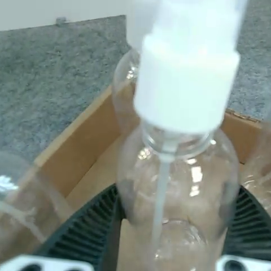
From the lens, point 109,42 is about 27.0 centimeters away.
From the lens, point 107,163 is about 18.4 centimeters away.
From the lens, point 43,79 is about 24.6 centimeters away.
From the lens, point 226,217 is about 9.4 centimeters away.
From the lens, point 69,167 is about 16.3 centimeters away.
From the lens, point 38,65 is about 25.9 centimeters away.
